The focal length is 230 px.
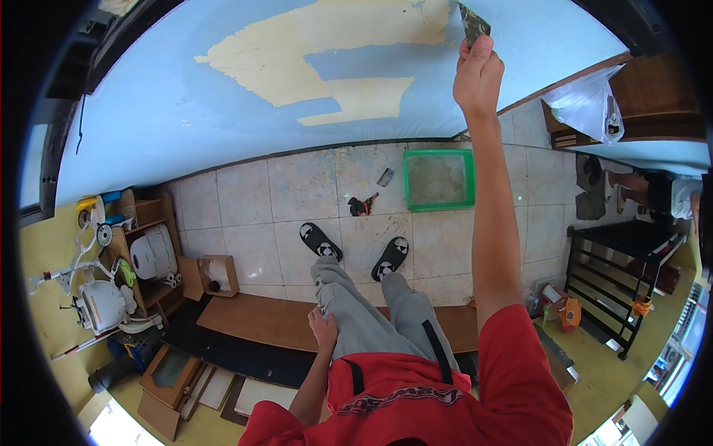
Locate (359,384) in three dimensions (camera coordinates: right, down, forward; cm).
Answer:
(-2.1, 33.1, 39.1)

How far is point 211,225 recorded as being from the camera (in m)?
1.327

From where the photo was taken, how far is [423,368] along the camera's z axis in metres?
0.436

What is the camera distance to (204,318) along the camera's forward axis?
45.00 inches

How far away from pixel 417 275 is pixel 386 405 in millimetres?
1144

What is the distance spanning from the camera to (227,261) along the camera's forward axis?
1.308 m

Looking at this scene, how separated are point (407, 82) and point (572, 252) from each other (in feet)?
6.259

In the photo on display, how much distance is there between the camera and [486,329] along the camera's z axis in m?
0.248

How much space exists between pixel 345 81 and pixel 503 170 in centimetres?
35.0

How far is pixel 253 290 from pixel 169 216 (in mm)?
952

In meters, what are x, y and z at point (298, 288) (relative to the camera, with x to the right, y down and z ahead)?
(-0.451, 0.409, 1.374)

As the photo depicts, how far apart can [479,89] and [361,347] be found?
23.82 inches

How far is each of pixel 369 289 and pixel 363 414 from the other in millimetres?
1163

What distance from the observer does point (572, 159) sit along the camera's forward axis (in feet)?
3.954

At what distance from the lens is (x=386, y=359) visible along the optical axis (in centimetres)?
45.8

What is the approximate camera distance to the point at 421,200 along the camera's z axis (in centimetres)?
122.0

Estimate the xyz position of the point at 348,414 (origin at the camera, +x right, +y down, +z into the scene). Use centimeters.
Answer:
(-2.7, 25.1, 22.4)

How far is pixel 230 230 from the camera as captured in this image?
132.5 centimetres
